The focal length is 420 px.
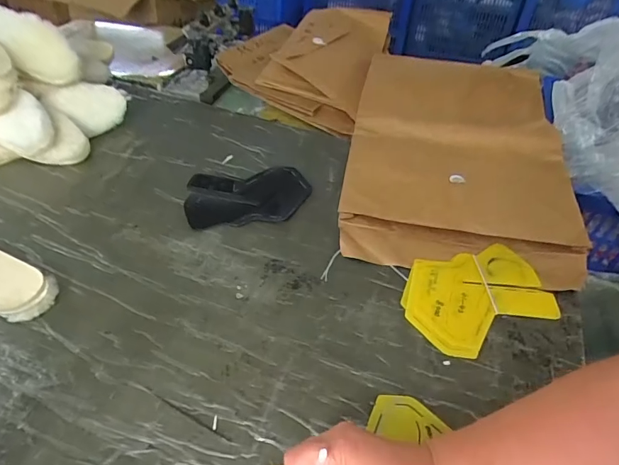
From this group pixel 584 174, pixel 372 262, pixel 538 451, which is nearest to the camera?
pixel 538 451

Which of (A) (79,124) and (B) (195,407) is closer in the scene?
(B) (195,407)

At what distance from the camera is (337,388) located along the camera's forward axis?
43.8 cm

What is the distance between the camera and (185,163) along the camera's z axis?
0.70m

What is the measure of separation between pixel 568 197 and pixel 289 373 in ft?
1.60

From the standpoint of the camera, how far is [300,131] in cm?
78.2

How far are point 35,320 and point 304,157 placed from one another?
0.46 m

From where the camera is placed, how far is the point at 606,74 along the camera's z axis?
2.345ft

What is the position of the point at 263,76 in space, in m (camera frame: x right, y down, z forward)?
(-0.091, -0.310, 0.834)

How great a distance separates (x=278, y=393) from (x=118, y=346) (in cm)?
18.5

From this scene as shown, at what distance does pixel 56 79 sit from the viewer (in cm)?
69.7

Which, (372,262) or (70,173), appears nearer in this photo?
(372,262)

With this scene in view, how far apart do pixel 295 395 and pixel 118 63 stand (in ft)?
5.01

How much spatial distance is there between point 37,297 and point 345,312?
0.35 m

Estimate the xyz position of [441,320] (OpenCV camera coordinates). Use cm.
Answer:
(15.7, 10.5, 50.1)

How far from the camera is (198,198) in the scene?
2.062ft

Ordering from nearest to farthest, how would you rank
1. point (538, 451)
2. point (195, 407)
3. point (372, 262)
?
point (538, 451)
point (195, 407)
point (372, 262)

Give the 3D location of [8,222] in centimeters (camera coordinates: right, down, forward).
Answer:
(-41.5, -1.3, 58.1)

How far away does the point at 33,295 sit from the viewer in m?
0.48

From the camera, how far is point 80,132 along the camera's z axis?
2.231ft

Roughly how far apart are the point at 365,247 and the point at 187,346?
267 mm

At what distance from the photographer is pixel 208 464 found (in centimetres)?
38.2

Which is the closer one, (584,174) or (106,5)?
(584,174)
